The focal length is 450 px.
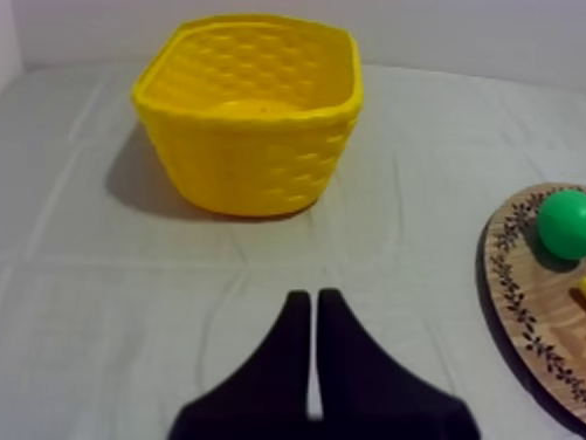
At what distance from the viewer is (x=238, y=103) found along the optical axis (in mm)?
531

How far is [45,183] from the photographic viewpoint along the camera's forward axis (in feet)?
1.423

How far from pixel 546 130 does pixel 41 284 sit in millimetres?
668

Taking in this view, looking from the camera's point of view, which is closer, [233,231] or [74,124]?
[233,231]

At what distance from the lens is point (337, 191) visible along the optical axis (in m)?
0.451

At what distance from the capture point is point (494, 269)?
1.199 ft

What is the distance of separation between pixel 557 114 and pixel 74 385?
745mm

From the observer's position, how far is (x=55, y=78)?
61.3cm

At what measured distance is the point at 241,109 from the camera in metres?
0.527

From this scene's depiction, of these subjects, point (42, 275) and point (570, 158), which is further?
point (570, 158)

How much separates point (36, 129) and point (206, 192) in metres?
0.300

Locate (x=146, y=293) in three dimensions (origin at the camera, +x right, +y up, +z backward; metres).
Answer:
(-0.116, -0.058, -0.344)

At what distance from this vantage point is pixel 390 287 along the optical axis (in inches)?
14.37

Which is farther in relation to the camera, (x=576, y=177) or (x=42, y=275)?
(x=576, y=177)

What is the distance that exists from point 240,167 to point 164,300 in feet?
0.394

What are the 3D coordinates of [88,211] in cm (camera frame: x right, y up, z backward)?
(-19.8, 0.9, -40.8)

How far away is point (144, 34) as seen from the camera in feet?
2.039
